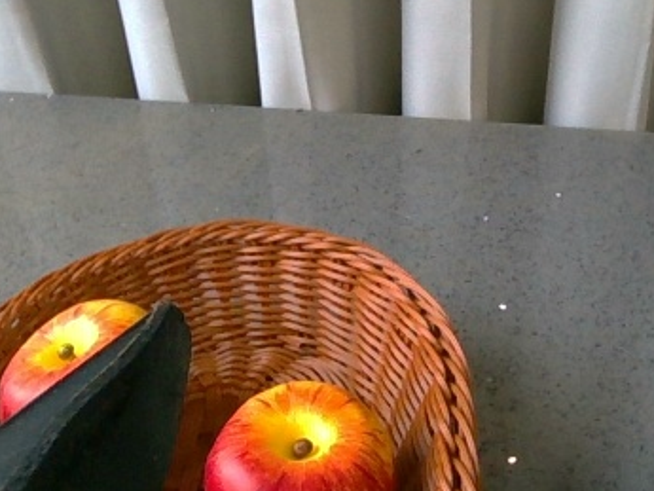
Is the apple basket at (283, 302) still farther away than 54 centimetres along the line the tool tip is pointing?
No
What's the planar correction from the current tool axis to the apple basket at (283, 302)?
8.3 centimetres to the left, 19.9 centimetres down
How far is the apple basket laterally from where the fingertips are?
8.3 centimetres to the left
